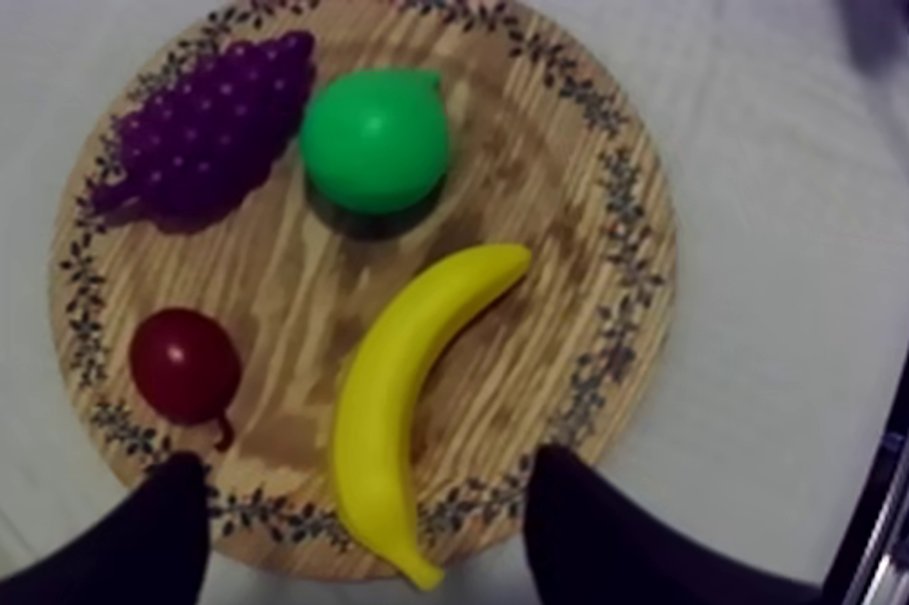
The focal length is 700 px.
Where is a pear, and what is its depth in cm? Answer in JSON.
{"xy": [374, 136], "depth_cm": 30.2}
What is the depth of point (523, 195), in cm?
34.6
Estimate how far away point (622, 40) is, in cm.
35.3
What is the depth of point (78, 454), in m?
0.362
